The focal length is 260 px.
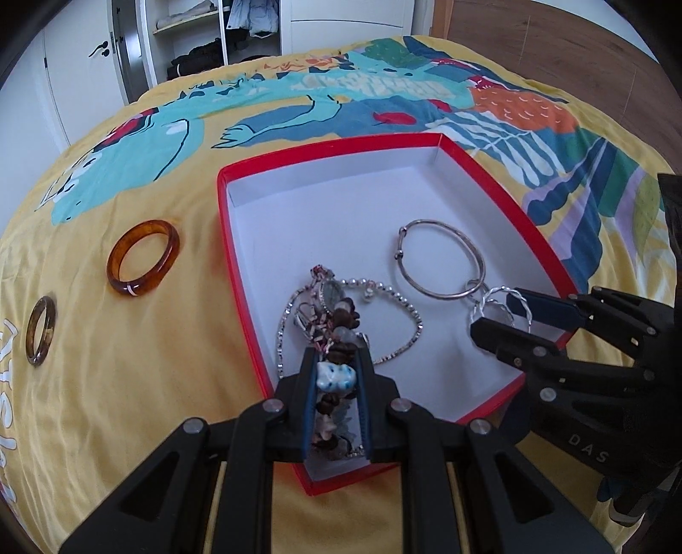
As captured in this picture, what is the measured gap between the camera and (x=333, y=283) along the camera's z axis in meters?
0.152

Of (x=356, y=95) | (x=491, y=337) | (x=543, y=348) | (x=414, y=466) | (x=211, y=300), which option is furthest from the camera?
(x=356, y=95)

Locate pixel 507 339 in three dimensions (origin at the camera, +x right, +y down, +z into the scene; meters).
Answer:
(0.087, 0.027, 0.112)

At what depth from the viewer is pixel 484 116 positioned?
357 mm

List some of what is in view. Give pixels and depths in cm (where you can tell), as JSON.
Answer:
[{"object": "plain silver bangle", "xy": [441, 262]}, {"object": "yellow dinosaur bedspread", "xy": [128, 384], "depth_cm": 12.0}, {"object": "smaller dark brown ring", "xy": [41, 324]}, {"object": "twisted silver bangle", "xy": [501, 303]}, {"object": "wooden headboard", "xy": [554, 47]}, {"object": "beaded chain", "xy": [329, 290]}]

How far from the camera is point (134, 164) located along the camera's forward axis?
259 mm

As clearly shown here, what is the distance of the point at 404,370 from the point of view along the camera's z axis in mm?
135

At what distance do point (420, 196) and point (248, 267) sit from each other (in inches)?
5.96

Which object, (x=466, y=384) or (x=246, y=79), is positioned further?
(x=246, y=79)

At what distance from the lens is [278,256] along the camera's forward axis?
0.171 metres

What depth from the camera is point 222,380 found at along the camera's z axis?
12.8 cm

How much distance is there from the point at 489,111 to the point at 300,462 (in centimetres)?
59.2

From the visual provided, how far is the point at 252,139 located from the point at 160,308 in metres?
0.223

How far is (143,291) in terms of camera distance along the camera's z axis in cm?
15.6

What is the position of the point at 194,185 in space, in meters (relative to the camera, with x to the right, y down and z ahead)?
(-0.142, -0.101, 0.218)

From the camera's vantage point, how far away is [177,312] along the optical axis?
0.486 ft

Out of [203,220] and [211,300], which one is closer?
[211,300]

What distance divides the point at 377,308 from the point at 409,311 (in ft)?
0.064
